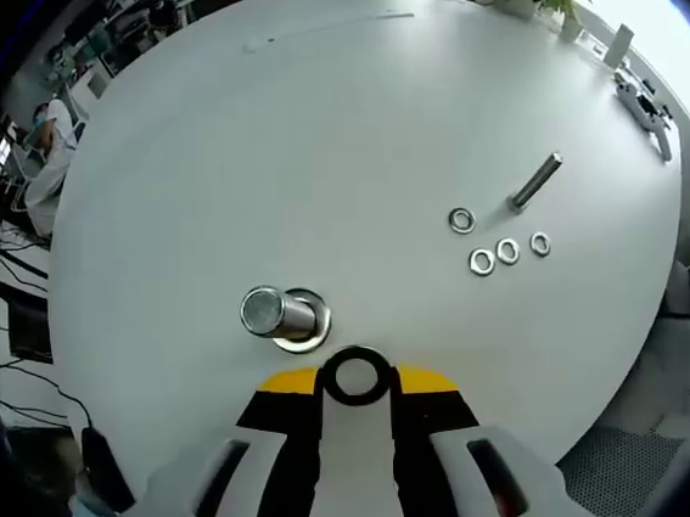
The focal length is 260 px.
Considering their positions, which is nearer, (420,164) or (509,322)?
(509,322)

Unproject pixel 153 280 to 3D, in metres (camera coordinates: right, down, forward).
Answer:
(-0.158, 0.018, 0.169)

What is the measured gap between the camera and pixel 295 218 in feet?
0.569

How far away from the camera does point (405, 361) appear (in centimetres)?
13.9

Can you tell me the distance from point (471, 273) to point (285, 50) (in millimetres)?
355

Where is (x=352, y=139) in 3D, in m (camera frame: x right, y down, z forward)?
(0.006, -0.096, 0.192)

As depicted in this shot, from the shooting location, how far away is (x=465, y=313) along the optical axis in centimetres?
14.4

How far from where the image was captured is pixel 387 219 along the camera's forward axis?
16.7cm

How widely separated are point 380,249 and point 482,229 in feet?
0.244

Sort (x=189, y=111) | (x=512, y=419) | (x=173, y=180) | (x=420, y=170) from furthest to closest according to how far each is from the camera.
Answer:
(x=189, y=111)
(x=173, y=180)
(x=420, y=170)
(x=512, y=419)

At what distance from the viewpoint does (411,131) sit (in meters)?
0.190

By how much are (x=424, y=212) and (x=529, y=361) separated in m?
0.128

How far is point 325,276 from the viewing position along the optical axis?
15.9cm

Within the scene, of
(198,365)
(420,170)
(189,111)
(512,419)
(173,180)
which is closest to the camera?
(512,419)

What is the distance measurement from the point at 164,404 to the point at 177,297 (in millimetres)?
87

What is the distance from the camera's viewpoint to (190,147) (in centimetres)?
21.2

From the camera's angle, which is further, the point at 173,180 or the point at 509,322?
the point at 173,180

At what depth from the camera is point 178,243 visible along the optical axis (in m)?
0.177

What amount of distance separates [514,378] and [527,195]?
122 mm

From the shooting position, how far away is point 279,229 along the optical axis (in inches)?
6.76

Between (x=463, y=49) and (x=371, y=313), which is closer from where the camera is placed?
(x=371, y=313)

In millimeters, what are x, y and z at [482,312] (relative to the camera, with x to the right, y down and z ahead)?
(86, 34, 143)

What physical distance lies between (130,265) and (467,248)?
28.0 cm
